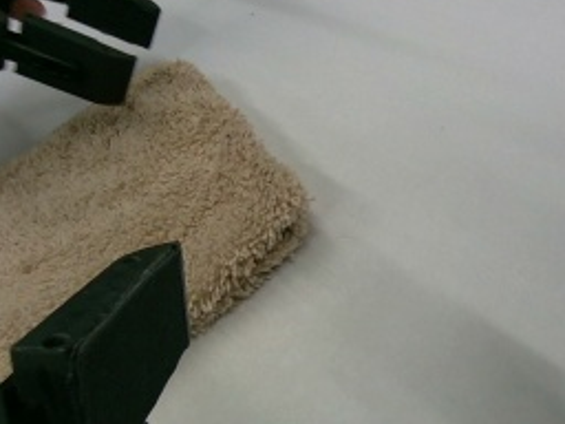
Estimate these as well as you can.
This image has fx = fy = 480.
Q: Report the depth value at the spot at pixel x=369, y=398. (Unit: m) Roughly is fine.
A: I'd estimate 0.13 meters.
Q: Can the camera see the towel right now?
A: Yes.
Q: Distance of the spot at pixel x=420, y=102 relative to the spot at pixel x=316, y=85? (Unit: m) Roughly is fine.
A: Around 0.05 meters, point to point.
